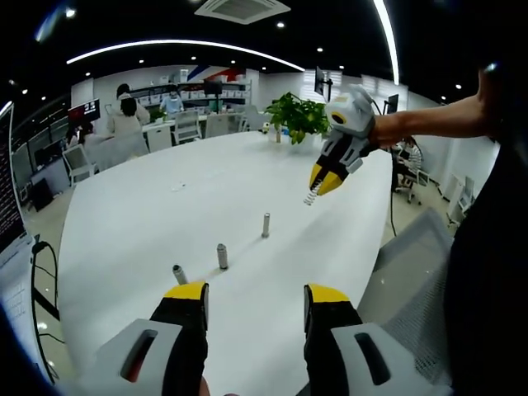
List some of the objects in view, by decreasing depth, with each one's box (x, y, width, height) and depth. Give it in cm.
black computer monitor: [204, 80, 19, 15], 338.4 cm
green potted plant: [149, 106, 17, 17], 271.1 cm
white office chair: [174, 111, 27, 33], 268.4 cm
white office chair: [147, 125, 25, 28], 238.1 cm
white office chair: [244, 105, 27, 25], 181.3 cm
black computer monitor: [386, 94, 12, 20], 178.5 cm
black computer monitor: [314, 67, 11, 29], 163.8 cm
green potted plant: [266, 92, 63, 52], 77.0 cm
silver metal cylinder: [217, 243, 12, 28], 26.8 cm
silver metal cylinder: [172, 265, 16, 20], 21.9 cm

